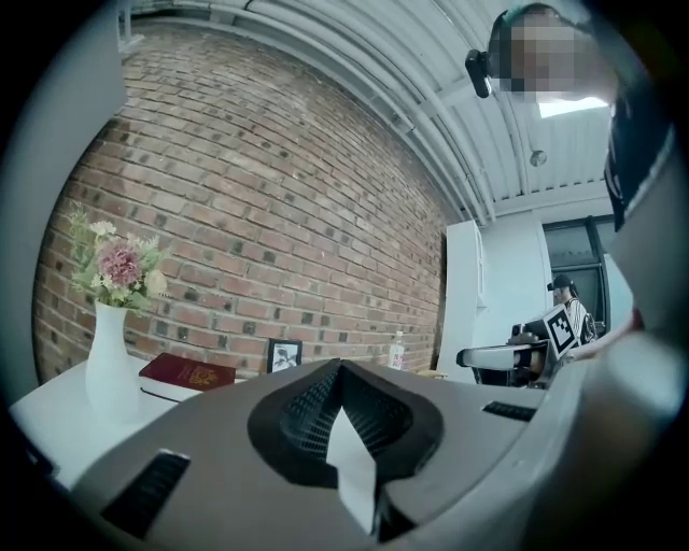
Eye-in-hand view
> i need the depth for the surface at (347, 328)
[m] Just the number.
0.677
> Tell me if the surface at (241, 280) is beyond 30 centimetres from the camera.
yep
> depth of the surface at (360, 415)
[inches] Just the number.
3.0
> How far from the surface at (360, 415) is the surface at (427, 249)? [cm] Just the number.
131.7
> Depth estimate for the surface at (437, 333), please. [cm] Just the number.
123.4
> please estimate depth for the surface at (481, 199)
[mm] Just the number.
1619
